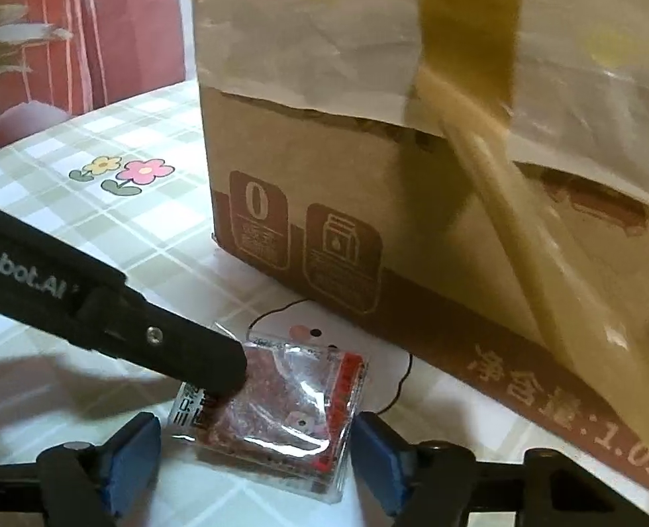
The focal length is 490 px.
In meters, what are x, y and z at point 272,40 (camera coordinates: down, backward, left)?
(-0.077, -0.156, 0.016)

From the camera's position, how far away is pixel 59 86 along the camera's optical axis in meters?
0.45

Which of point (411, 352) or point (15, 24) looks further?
point (15, 24)

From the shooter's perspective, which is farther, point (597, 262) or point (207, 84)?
point (207, 84)

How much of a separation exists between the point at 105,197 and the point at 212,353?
210 mm

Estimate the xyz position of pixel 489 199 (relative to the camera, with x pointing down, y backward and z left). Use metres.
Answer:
(-0.019, -0.135, -0.047)

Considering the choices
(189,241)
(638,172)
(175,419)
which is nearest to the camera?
(638,172)

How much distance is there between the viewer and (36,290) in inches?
3.78

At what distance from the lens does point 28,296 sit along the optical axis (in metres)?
0.10

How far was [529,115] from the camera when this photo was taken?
0.381 feet

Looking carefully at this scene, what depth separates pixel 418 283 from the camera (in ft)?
0.56

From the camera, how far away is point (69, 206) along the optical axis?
11.28 inches

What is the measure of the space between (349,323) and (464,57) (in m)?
0.12

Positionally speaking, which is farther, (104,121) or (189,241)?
(104,121)

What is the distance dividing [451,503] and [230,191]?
17.2 cm

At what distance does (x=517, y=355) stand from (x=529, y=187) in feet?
0.19

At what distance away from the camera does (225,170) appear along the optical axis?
0.689 ft

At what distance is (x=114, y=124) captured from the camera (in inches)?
16.03

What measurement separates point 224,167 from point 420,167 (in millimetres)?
96

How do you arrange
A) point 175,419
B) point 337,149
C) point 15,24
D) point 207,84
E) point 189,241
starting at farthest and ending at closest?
1. point 15,24
2. point 189,241
3. point 207,84
4. point 337,149
5. point 175,419

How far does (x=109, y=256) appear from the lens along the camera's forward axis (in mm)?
244

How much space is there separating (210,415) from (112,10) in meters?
0.49

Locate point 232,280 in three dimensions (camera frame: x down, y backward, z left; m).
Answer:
(0.008, -0.230, 0.043)
